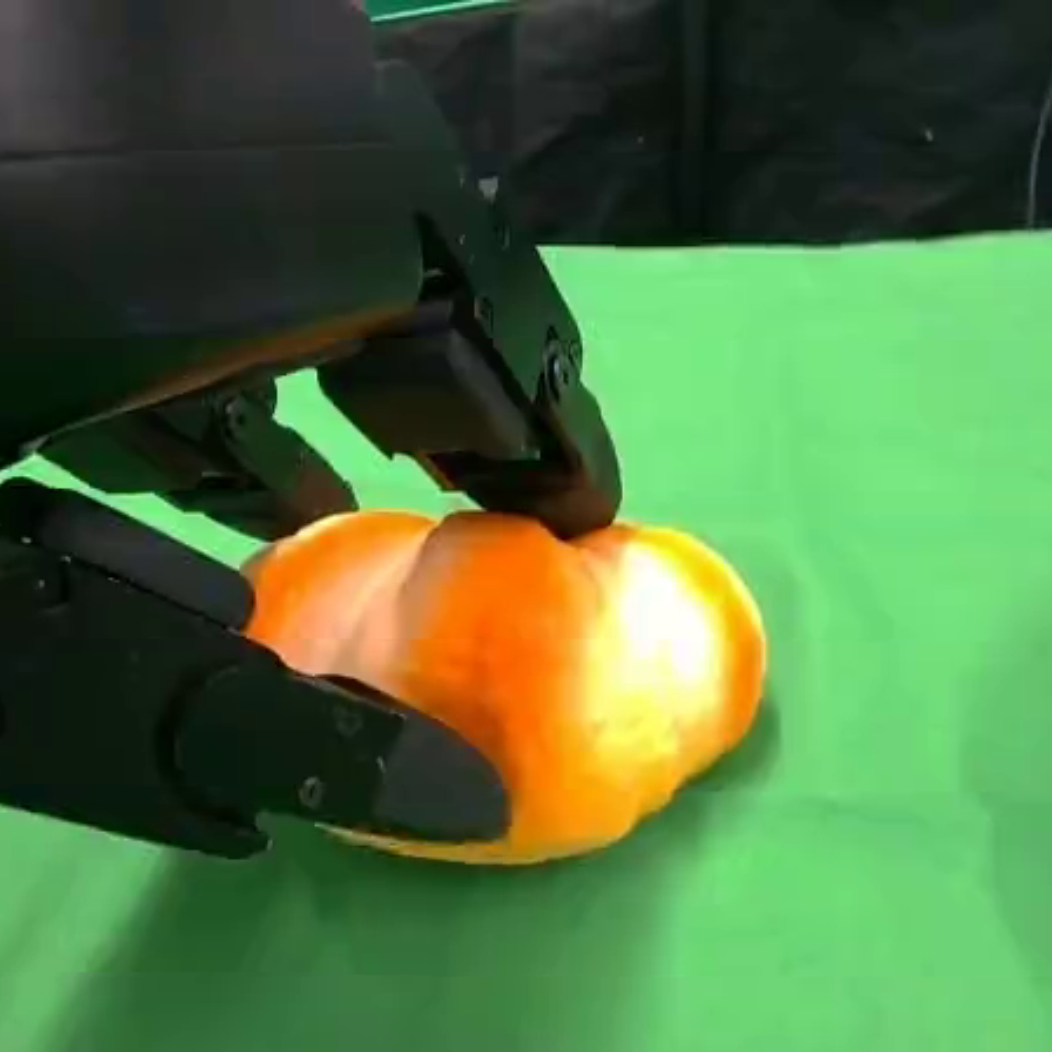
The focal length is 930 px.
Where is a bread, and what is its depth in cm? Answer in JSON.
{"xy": [583, 670], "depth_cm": 13.3}
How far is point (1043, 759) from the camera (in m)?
0.162
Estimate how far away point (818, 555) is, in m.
0.223
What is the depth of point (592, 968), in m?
0.141
